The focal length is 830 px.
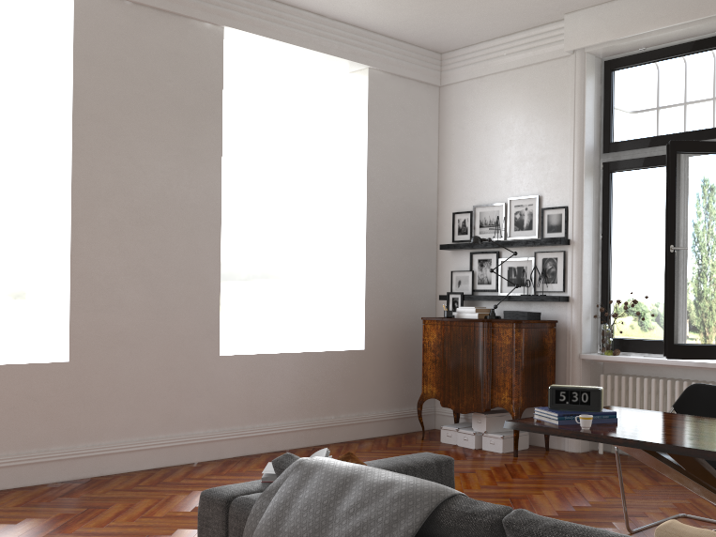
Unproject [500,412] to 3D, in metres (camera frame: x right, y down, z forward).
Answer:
(1.33, 1.35, 7.66)

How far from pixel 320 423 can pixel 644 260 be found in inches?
131

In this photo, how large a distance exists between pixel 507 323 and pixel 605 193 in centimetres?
156

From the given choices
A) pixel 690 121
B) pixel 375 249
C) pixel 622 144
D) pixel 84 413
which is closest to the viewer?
pixel 84 413

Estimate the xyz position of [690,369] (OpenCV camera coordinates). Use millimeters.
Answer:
(2886, 875, 7050)

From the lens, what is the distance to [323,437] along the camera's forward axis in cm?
780

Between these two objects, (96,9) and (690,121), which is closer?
(96,9)

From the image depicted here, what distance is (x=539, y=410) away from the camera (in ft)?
14.1

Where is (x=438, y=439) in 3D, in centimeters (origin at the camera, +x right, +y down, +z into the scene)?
(79, 169, 810)

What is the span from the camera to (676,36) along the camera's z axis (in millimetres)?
7036

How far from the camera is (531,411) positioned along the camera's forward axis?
309 inches

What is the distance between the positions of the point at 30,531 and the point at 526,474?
3.61 m

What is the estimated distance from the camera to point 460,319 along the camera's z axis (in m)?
7.64

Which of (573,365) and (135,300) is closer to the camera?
(135,300)

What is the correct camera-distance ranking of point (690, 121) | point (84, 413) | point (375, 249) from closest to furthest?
point (84, 413), point (690, 121), point (375, 249)

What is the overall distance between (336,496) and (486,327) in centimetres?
491

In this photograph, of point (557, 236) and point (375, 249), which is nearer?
point (557, 236)

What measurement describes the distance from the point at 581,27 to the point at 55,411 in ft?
17.8

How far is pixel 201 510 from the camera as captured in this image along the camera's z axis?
10.3 feet

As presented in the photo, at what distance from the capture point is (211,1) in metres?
7.07

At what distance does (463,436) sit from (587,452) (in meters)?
1.15

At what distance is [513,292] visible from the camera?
26.4 ft

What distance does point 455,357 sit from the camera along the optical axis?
25.2 feet
